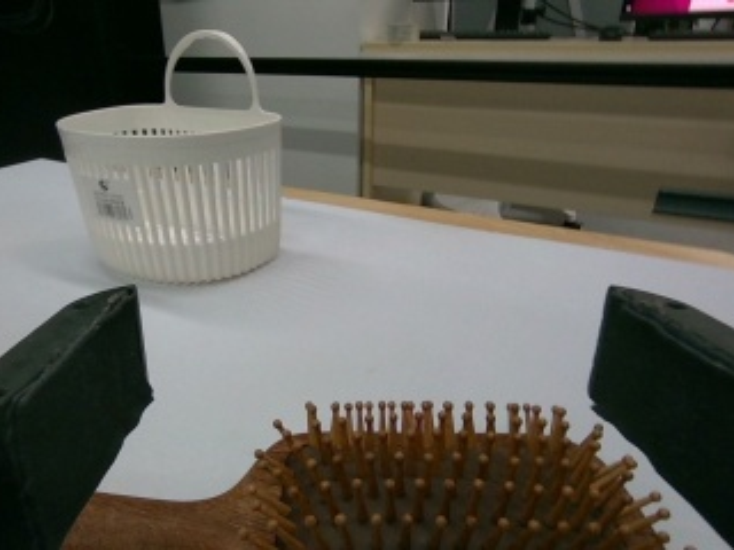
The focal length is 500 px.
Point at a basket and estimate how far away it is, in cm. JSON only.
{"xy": [173, 163], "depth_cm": 29.4}
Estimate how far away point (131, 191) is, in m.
0.302
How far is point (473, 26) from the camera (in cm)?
172.0
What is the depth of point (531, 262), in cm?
36.2
